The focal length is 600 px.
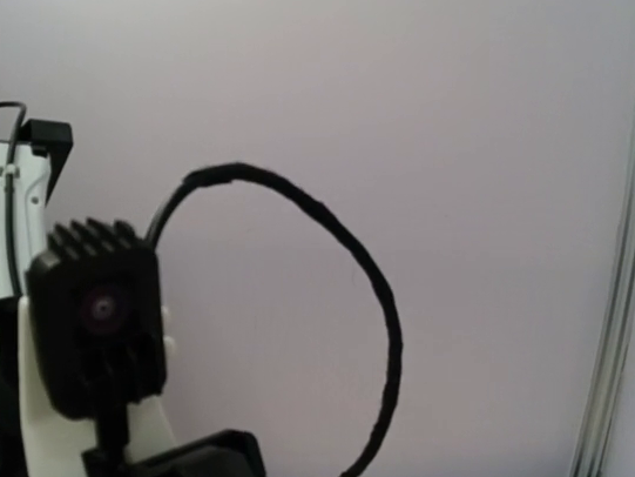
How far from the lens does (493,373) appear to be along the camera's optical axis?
0.803 meters

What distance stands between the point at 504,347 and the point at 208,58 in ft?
1.767

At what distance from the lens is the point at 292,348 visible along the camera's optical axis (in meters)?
0.721

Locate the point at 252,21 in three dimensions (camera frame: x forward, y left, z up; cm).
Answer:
(64.5, 7.3, 24.2)

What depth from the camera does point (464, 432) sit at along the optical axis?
0.808 meters

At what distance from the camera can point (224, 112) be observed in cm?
65.5

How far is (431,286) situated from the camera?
29.71 inches

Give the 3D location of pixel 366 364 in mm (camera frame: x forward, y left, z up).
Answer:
(750, -62, -160)

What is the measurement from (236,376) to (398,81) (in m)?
0.403

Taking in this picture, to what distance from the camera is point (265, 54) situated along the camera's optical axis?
0.655 metres

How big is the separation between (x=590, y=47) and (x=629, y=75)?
0.081 m

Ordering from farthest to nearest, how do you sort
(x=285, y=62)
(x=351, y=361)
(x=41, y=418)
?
(x=351, y=361) > (x=285, y=62) > (x=41, y=418)

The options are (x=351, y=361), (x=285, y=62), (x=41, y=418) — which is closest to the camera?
(x=41, y=418)

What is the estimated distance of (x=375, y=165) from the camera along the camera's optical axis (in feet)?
2.325

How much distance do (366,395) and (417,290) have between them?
0.150m

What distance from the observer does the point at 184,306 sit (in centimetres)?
68.0

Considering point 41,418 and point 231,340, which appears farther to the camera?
point 231,340

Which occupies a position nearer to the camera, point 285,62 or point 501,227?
point 285,62

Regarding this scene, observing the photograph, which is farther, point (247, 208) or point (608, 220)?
point (608, 220)

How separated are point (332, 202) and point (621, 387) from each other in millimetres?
527

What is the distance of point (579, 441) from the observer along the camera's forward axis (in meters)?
0.861

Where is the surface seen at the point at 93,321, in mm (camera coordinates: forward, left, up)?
(154, 60, -22)

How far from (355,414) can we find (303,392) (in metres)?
0.078
